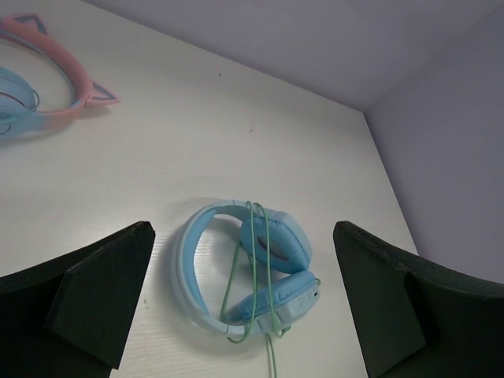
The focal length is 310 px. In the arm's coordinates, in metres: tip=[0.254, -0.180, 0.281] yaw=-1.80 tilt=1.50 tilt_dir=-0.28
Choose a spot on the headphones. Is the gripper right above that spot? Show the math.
Headphones: pixel (206, 272)
Spot straight below the gripper: (117, 324)
Gap right in the image: about 0.103 m
Gap up in the image: about 0.079 m
Image right, in the arm's axes = (cos(yaw), sin(yaw)) = (cos(-1.80), sin(-1.80)) = (-0.227, -0.974)
Image up, in the arm's axes = (-sin(yaw), cos(yaw)) = (0.974, -0.227)
Move = gap right * image right + gap up * image up = 0.103 * (-0.227, -0.974) + 0.079 * (0.974, -0.227) = (0.054, -0.118) m
New position = tip + move = (0.254, -0.180) + (0.054, -0.118) = (0.308, -0.298) m
Length of the move = sqrt(0.054^2 + (-0.118)^2) = 0.130 m
Lined up (within 0.02 m)? 0.130 >= 0.02, so no
